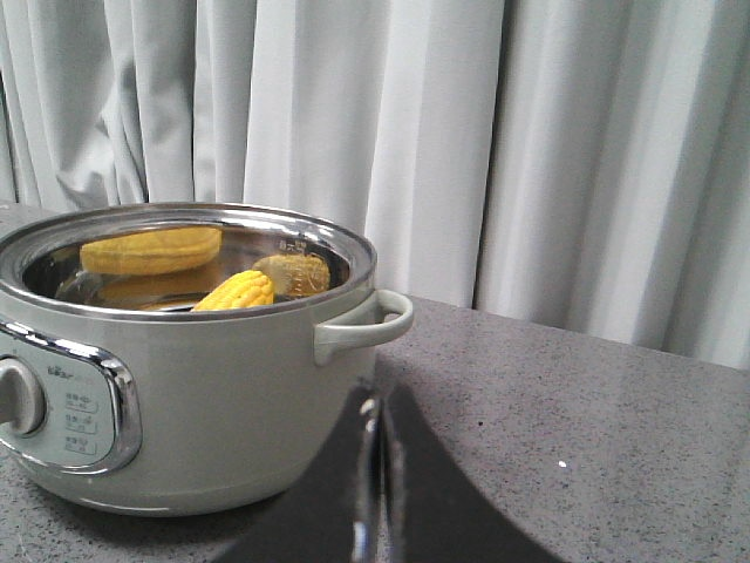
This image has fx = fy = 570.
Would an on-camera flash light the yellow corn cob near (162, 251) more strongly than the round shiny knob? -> no
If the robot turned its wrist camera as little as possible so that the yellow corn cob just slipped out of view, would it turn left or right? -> right
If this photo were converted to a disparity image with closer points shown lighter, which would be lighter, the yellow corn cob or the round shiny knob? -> the round shiny knob
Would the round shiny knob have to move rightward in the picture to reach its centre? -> yes
